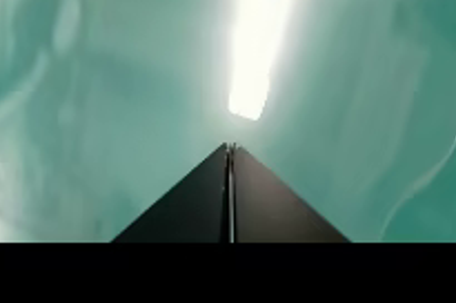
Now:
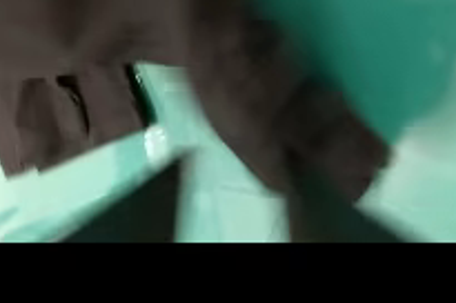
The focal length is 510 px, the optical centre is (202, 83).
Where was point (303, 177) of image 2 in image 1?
on the gripper
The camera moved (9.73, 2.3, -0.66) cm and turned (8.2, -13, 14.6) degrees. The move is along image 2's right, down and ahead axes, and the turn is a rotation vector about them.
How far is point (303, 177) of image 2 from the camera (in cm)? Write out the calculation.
Match in image 1: it moves with the camera, so can't triangulate
Depth ≈ 13.9 cm
